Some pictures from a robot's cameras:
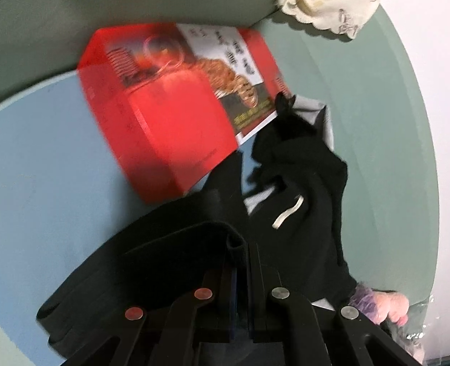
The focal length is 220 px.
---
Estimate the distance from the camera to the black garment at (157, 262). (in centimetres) The camera is 15.9 cm from the black garment at (157, 262).
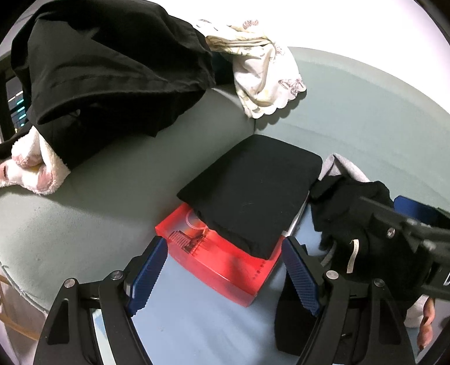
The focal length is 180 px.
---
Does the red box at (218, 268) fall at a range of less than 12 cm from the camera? Nope
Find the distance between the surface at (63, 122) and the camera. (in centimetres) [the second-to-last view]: Around 16.2 cm.
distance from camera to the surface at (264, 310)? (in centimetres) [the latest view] It's 22.7 cm away.
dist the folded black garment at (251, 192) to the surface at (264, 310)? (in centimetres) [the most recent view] roughly 19.8 cm
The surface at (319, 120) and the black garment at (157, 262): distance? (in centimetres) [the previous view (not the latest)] Close to 33.1 cm.
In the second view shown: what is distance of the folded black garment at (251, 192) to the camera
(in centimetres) Its depth is about 28.6 cm.
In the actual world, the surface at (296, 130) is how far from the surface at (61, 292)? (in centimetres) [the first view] I get 36.5 cm.
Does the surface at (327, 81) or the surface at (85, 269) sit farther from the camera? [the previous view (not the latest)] It would be the surface at (327, 81).
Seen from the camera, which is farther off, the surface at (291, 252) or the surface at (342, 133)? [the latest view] That's the surface at (342, 133).
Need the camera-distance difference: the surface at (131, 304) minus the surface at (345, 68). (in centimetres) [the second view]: Approximately -24.1 cm.
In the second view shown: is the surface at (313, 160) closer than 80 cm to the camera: Yep
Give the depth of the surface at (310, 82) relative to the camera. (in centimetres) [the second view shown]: Maybe 36.8 cm.
